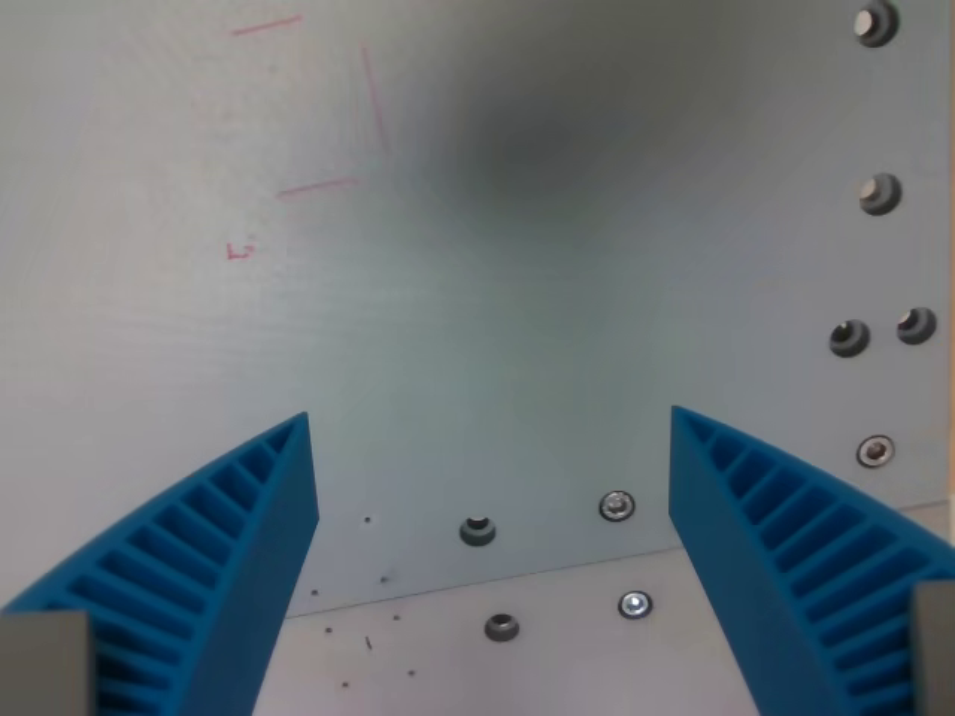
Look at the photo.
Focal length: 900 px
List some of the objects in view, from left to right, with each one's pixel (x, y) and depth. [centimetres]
grey rubber grommet: [475, 531]; 45.2 cm
grey rubber grommet: [500, 627]; 47.5 cm
metal screw: [617, 506]; 44.8 cm
metal screw: [633, 604]; 47.1 cm
grey rubber grommet: [849, 339]; 41.5 cm
metal screw: [864, 23]; 36.3 cm
metal screw: [875, 451]; 44.0 cm
grey rubber grommet: [881, 194]; 39.1 cm
grey rubber grommet: [918, 325]; 41.6 cm

